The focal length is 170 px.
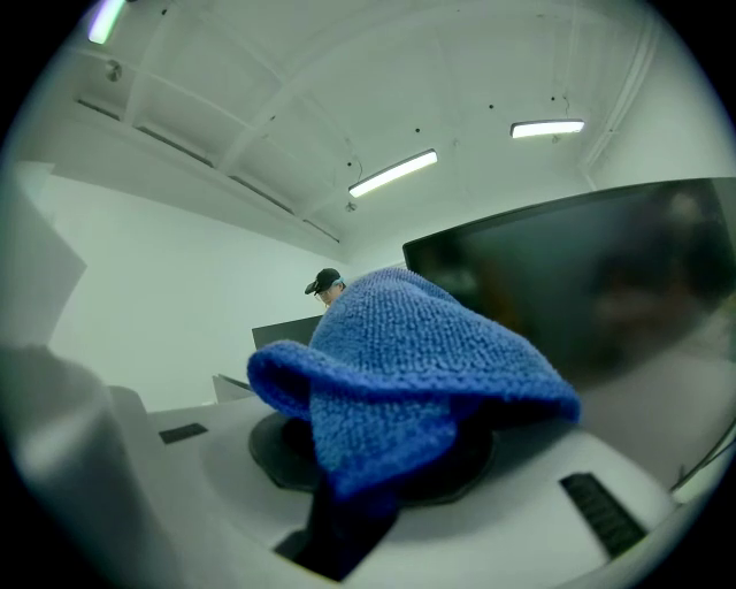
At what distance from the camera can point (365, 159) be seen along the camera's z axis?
2.173 meters

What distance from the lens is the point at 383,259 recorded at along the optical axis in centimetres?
342.2

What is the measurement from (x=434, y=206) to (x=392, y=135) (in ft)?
4.947

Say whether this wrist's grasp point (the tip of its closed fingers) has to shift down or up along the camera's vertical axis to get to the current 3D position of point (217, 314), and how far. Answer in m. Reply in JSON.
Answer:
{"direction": "down", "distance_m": 0.155}

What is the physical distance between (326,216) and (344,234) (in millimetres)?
671

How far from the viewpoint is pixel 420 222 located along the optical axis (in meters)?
3.099

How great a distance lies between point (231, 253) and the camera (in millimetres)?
1608

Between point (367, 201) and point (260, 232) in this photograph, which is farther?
point (367, 201)

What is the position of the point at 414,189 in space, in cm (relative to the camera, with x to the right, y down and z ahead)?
(72.8, -182.2, 276.2)

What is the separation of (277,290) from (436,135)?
298.2cm

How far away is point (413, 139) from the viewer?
6.271ft

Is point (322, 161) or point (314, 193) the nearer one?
point (322, 161)

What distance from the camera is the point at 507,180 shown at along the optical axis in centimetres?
228.8

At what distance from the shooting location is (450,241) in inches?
3.58

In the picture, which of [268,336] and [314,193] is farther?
[314,193]

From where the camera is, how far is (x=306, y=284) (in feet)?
8.253

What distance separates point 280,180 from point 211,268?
1.782 meters

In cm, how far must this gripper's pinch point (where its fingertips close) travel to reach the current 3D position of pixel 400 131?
276.7

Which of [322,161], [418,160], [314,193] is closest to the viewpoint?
[418,160]

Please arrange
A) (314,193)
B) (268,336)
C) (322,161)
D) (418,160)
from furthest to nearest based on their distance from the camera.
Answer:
1. (314,193)
2. (322,161)
3. (418,160)
4. (268,336)

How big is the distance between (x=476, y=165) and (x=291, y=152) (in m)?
2.831

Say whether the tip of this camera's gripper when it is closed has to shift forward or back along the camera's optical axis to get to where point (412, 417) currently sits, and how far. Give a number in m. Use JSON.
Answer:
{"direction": "back", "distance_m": 0.073}

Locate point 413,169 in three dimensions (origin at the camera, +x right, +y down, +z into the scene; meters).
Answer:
(0.483, -1.478, 1.812)

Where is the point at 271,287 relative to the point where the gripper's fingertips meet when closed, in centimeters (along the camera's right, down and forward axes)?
(-124.7, -12.4, 187.7)

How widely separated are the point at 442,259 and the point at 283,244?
2.745 metres

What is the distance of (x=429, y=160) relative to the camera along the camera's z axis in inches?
66.38

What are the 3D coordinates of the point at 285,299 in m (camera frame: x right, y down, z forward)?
(-1.127, 0.090, 2.109)
